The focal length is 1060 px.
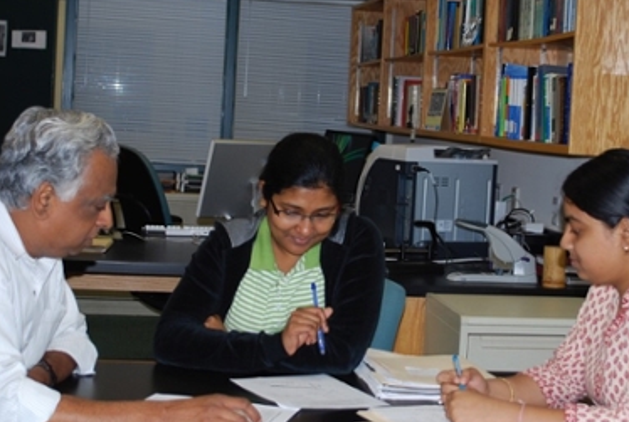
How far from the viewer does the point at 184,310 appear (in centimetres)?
252

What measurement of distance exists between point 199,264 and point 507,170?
300 centimetres

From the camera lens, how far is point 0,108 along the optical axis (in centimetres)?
717

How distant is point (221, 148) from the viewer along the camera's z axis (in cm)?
453

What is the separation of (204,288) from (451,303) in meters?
1.20

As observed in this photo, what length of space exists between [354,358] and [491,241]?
170cm

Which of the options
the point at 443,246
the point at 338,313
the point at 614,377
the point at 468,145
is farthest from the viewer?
the point at 468,145

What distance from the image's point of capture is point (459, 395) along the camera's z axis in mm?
1841

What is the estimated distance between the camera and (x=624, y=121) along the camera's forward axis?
3638 millimetres

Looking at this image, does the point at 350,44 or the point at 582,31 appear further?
the point at 350,44

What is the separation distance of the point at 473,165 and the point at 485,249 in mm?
352

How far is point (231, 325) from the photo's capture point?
2.61 m

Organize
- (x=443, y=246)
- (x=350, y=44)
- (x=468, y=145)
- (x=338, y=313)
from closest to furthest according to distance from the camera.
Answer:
(x=338, y=313)
(x=443, y=246)
(x=468, y=145)
(x=350, y=44)

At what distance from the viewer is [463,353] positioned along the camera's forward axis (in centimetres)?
334

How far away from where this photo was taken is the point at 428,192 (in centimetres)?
432

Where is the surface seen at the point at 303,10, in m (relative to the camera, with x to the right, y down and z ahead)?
(-0.08, -1.43, 7.52)

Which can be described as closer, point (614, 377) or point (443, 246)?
point (614, 377)

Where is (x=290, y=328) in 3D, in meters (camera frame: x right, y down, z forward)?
(-0.05, 0.25, 2.27)

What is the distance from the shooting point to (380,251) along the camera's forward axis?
2.61m

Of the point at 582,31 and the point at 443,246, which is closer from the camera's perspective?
the point at 582,31

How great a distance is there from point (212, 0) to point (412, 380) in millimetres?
5648

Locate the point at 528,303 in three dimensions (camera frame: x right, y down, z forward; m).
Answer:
(0.74, 0.32, 3.62)

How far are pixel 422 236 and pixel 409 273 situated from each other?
1.34 feet
